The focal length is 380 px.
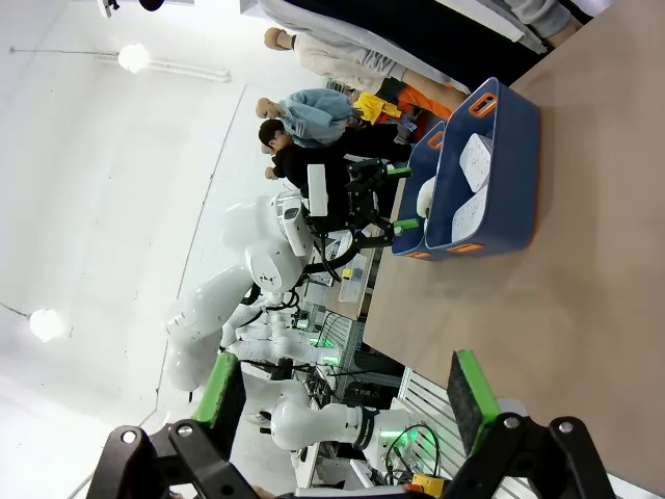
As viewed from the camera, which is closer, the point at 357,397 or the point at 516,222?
the point at 516,222

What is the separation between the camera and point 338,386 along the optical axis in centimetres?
209.1

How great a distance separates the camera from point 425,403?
97.0cm

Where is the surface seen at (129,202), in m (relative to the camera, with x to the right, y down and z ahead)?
(-2.491, -0.667, 4.098)

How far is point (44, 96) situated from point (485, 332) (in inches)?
213.96

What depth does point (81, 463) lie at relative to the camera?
2673 millimetres

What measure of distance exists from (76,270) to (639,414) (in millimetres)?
4955

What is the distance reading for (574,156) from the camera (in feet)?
1.409

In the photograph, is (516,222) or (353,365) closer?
(516,222)

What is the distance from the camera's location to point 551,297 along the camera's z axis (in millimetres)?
426

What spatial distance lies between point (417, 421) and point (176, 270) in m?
3.935

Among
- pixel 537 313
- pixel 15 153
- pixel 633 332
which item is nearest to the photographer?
pixel 633 332

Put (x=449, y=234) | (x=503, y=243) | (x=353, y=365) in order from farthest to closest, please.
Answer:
(x=353, y=365) → (x=449, y=234) → (x=503, y=243)

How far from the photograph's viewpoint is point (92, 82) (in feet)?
12.795

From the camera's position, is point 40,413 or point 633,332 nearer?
point 633,332

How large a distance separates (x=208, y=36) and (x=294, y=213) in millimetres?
4327

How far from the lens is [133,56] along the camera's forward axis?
379.7cm

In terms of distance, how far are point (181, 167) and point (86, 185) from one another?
1.263 meters

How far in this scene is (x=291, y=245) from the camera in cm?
59.4

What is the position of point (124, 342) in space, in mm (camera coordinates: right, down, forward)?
(-2548, 1044, 4013)

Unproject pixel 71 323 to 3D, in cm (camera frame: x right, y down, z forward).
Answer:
(-321.2, 82.1, 377.1)

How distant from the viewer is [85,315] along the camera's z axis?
3.848m

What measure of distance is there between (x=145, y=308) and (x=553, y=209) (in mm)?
4545
